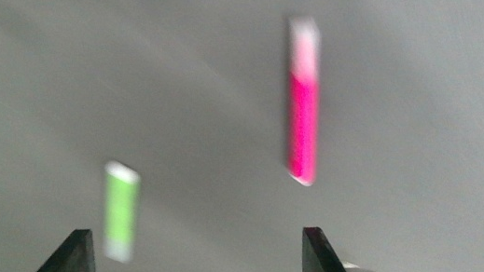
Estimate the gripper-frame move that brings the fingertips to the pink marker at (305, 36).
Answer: 65 mm right, 108 mm up, 85 mm forward
